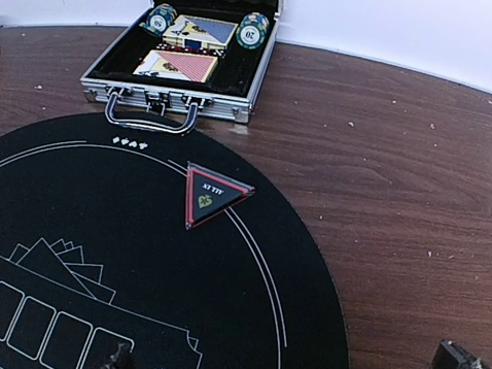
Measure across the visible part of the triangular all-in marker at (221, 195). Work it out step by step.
Physical size ≈ 5.6 cm
Edges: (185, 195), (249, 195)
Size in pixels = 249 - 185 = 64 px
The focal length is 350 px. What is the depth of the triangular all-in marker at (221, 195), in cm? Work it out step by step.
Depth = focal length × physical size / size in pixels = 350 × 5.6 / 64 = 30.6 cm
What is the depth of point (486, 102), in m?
0.47
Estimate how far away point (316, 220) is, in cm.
30.6
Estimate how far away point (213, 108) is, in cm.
35.9
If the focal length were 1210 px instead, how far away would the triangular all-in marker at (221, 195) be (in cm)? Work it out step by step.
Depth = focal length × physical size / size in pixels = 1210 × 5.6 / 64 = 105.9 cm
